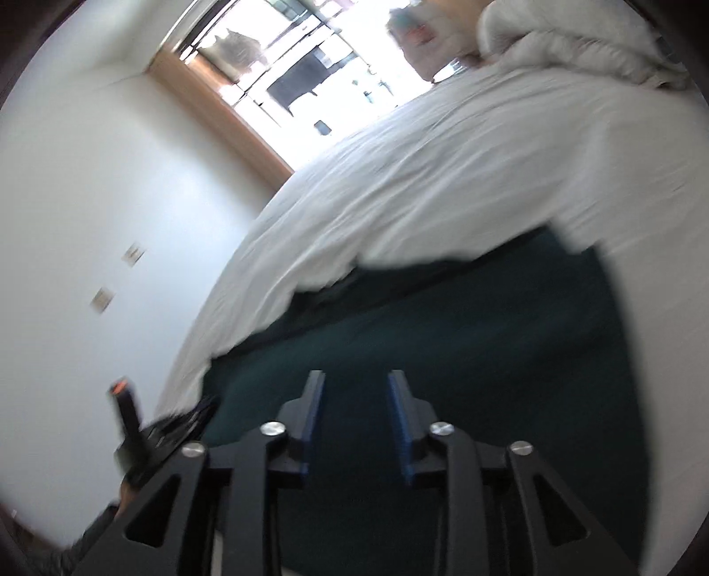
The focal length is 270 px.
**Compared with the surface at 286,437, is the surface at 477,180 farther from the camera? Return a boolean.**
True

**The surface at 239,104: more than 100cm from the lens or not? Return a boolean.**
True

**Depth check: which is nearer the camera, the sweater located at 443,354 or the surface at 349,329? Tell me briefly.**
Should be the sweater located at 443,354.

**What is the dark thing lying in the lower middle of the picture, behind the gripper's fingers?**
It is a dark green piece of cloth, seemingly a garment, spread out on the bed.

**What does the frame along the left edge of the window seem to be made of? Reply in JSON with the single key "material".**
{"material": "wood"}

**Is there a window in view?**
Yes, at the top.

